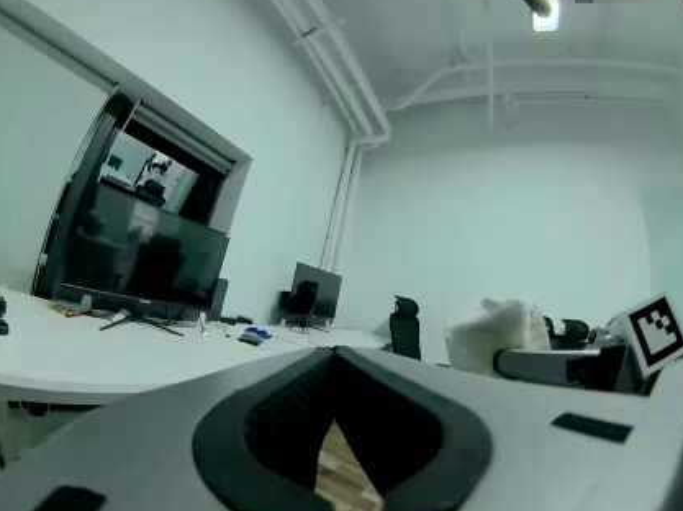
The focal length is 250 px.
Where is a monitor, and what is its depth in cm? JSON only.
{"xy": [315, 287], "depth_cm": 174.1}
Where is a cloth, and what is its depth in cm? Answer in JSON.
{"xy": [490, 328], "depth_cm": 21.8}
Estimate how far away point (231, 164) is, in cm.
153.4
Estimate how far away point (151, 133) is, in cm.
111.4
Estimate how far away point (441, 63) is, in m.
2.146
